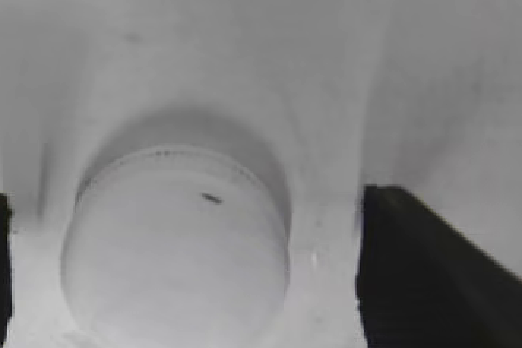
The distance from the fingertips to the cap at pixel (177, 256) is 4 mm.
